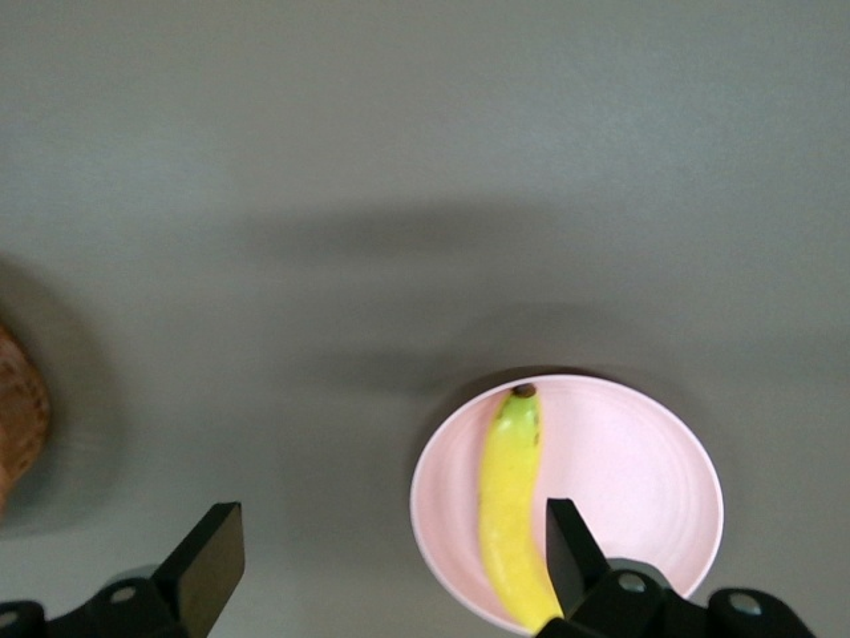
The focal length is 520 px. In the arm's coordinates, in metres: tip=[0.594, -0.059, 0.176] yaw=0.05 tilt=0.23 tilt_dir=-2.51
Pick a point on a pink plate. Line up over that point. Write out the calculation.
Pink plate: at (638, 480)
Where the gripper would land: (462, 344)
Error right in the image ≈ 0.118 m
Error up in the image ≈ -0.089 m
Image right, in the arm's axes = (cos(yaw), sin(yaw)) = (cos(0.05), sin(0.05)) = (0.999, 0.050)
Image up, in the arm's axes = (-sin(yaw), cos(yaw)) = (-0.050, 0.999)
Move = error right · image right + error up · image up = 0.118 · (0.999, 0.050) + (-0.089) · (-0.050, 0.999) = (0.122, -0.083) m
Goal = tip + move = (0.594, -0.059) + (0.122, -0.083) = (0.716, -0.142) m
Length of the move = √(0.122² + (-0.083)²) = 0.148 m
Lined up before moving (within 0.02 m)? 0.148 ≥ 0.02, so no
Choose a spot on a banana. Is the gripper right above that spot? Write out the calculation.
Banana: at (511, 512)
Where the gripper would land: (462, 344)
Error right in the image ≈ 0.036 m
Error up in the image ≈ -0.100 m
Image right, in the arm's axes = (cos(yaw), sin(yaw)) = (cos(0.05), sin(0.05)) = (0.999, 0.050)
Image up, in the arm's axes = (-sin(yaw), cos(yaw)) = (-0.050, 0.999)
Move = error right · image right + error up · image up = 0.036 · (0.999, 0.050) + (-0.100) · (-0.050, 0.999) = (0.041, -0.098) m
Goal = tip + move = (0.594, -0.059) + (0.041, -0.098) = (0.635, -0.157) m
Length of the move = √(0.041² + (-0.098)²) = 0.106 m
Lined up (within 0.02 m)? 0.106 ≥ 0.02, so no
